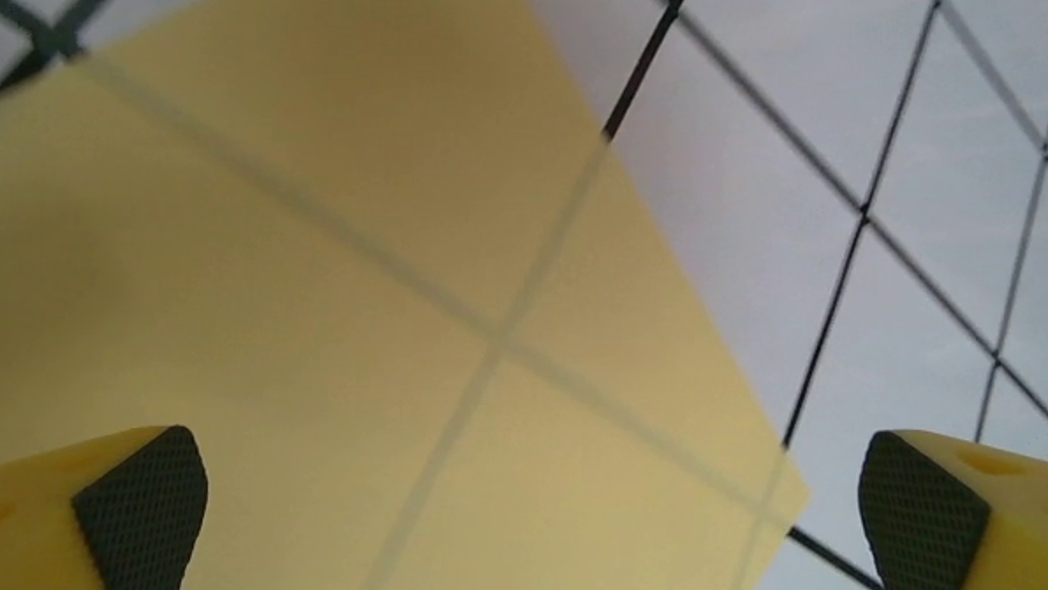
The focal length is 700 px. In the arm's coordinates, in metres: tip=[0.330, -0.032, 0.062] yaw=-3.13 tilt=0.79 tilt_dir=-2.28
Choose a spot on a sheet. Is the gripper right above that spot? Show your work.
Sheet: at (351, 344)
Going straight down, the gripper lands at: (381, 402)
Offset right in the picture ≈ -0.007 m
Offset up in the picture ≈ 0.011 m
Picture right, in the arm's axes = (cos(yaw), sin(yaw)) = (cos(-3.13), sin(-3.13)) = (-1.000, -0.012)
Picture up, in the arm's axes = (-sin(yaw), cos(yaw)) = (0.012, -1.000)
Move = offset right × picture right + offset up × picture up = -0.007 × (-1.000, -0.012) + 0.011 × (0.012, -1.000) = (0.007, -0.011) m
Target = tip + move = (0.330, -0.032) + (0.007, -0.011) = (0.337, -0.043) m
Distance to move = √(0.007² + (-0.011)²) = 0.013 m
Lined up (within 0.02 m)? 0.013 < 0.02, so yes
